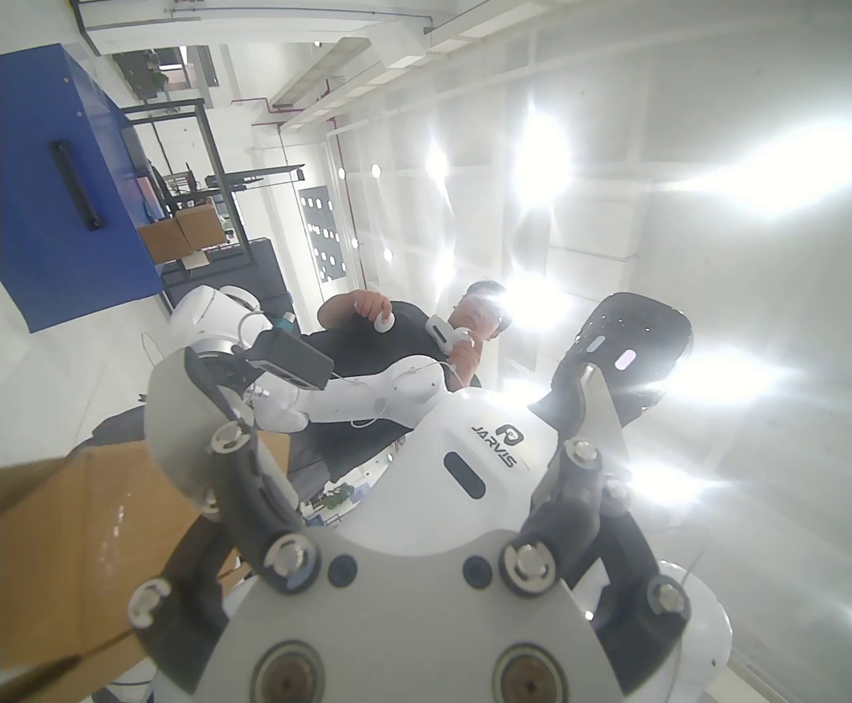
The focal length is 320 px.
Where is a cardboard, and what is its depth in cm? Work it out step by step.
Location: (200, 223)
Opposite edges: (193, 207), (207, 246)
Size in pixels = sqrt((207 - 193)**2 + (246 - 207)**2) = 41 px
Physical size ~ 8.7 cm
Distance from the camera = focal length * physical size / size in pixels = 320 * 8.7 / 41 = 67.9 cm
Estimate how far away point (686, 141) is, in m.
3.293
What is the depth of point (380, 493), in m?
0.451
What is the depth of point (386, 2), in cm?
530.1
